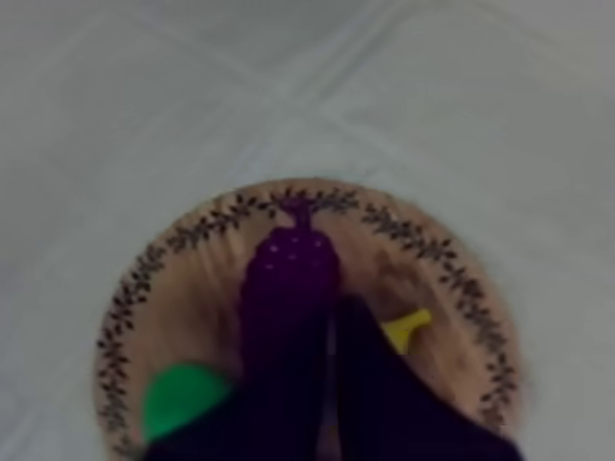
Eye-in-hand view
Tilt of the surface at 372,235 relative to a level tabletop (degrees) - 6 deg
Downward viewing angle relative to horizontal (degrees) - 69 deg
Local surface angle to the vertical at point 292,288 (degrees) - 89 deg
